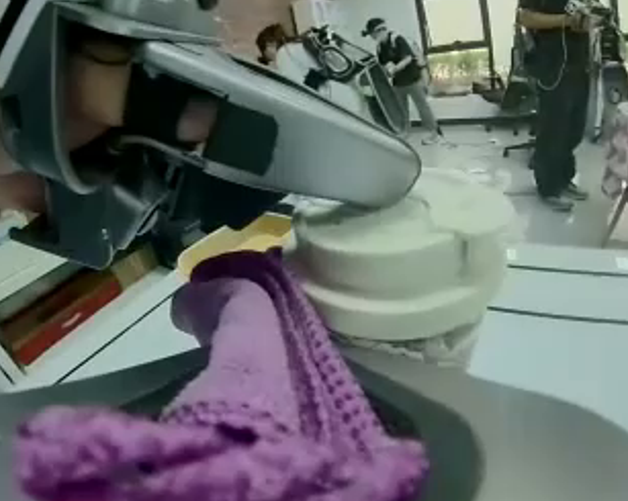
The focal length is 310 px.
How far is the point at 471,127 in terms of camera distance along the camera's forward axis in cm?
380.5

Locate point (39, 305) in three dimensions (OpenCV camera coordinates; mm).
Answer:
(-1600, 404, 1466)

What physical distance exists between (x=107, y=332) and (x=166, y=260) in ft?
5.105

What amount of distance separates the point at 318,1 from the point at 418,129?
224.5cm

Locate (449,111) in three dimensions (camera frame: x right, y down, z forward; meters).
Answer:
(2.033, -1.960, 4.121)

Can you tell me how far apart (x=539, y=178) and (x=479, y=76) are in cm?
295.3

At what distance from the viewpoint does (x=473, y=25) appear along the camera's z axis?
3.489 metres

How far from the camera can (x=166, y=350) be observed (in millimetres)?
343

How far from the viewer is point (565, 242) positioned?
5.217 feet

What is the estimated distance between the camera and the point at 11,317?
1377 millimetres

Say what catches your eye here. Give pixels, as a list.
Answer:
- cloth [236, 448]
- container [408, 256]

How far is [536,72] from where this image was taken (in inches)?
58.97

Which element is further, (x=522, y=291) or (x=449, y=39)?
(x=449, y=39)

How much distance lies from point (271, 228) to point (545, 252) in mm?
409

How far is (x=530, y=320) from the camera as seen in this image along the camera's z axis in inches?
11.46

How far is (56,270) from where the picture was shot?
1.700 metres
